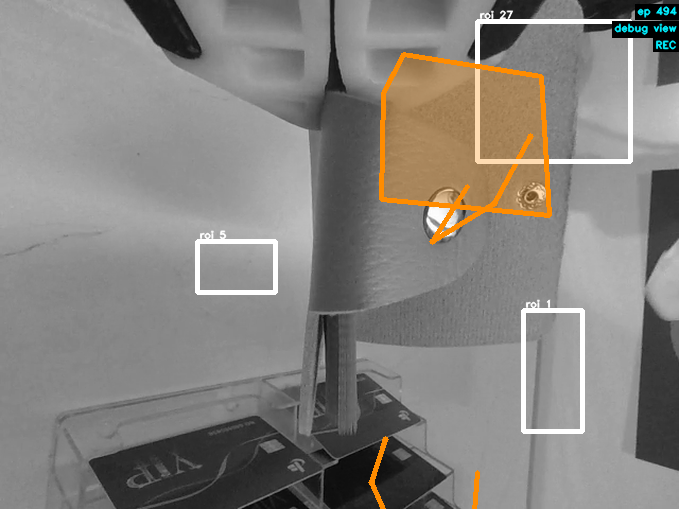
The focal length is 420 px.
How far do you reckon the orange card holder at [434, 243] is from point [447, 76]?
1.1 inches.

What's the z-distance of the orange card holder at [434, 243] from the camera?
2.8 inches.

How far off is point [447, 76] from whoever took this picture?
2.7 inches.

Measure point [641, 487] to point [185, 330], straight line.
27.5 inches.

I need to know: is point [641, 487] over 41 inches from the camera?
No.

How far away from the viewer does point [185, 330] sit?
7.8 inches.

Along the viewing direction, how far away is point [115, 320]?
6.8 inches.

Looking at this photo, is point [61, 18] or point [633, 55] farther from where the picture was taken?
Point [633, 55].

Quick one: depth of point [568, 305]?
26.1 inches.

